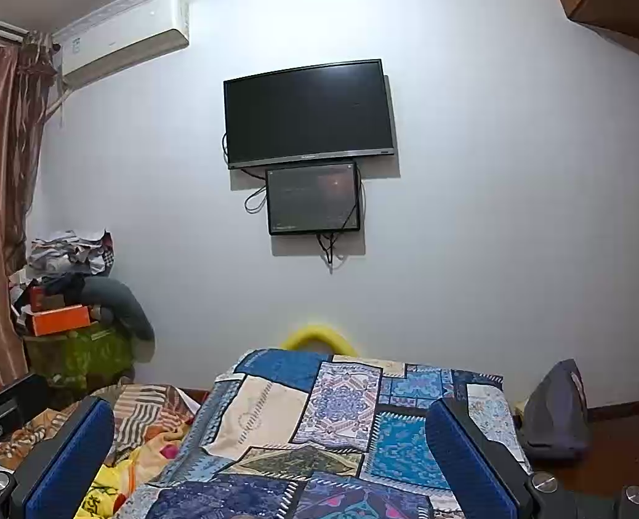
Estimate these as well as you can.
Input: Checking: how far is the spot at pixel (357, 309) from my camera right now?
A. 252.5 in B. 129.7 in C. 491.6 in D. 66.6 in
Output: D. 66.6 in
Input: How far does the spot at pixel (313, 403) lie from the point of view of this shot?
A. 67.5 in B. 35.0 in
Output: B. 35.0 in
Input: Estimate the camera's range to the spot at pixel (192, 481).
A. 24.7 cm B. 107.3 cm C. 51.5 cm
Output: C. 51.5 cm
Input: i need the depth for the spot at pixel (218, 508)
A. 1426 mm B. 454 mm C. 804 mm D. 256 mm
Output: B. 454 mm
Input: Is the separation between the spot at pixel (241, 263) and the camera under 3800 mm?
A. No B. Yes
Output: B. Yes
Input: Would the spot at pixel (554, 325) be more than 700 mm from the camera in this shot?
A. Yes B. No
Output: A. Yes
